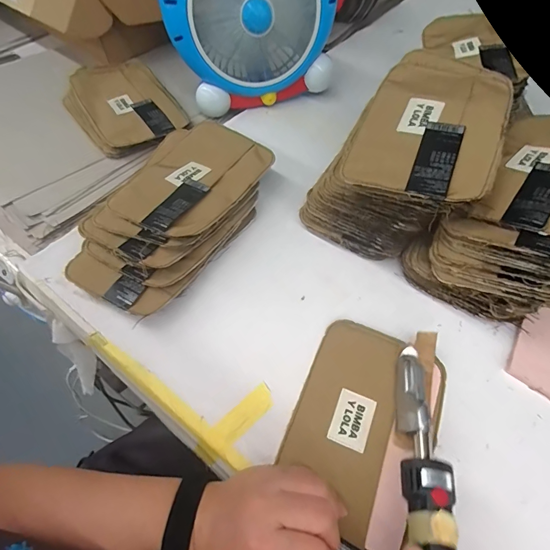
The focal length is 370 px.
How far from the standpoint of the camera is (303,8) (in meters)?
0.55

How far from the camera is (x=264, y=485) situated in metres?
0.28

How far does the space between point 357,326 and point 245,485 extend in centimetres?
19.4

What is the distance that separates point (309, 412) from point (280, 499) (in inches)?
3.74

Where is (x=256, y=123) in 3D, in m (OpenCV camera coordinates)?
(-0.032, -0.261, 0.643)

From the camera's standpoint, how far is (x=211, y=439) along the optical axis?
34.7 cm

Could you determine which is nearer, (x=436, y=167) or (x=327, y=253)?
(x=436, y=167)

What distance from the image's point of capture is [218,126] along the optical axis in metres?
0.51

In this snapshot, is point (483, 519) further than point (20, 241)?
No

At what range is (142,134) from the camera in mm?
560

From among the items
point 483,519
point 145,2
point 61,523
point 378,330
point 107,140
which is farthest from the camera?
point 145,2

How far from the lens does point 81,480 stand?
0.31 metres

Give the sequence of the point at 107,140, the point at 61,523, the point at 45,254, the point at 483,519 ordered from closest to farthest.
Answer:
1. the point at 61,523
2. the point at 483,519
3. the point at 45,254
4. the point at 107,140

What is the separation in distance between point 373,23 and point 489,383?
0.81 meters

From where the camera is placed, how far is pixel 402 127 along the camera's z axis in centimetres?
37.1

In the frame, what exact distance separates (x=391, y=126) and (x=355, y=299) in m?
0.19

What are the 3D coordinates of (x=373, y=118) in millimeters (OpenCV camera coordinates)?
(101, -161, 384)

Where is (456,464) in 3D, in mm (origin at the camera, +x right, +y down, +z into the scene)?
(166, 173, 341)

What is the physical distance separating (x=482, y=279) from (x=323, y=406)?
0.19 meters

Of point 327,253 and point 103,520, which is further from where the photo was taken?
point 327,253

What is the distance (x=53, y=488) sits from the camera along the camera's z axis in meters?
0.30

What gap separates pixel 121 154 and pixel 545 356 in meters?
0.60

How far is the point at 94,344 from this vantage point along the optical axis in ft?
1.31
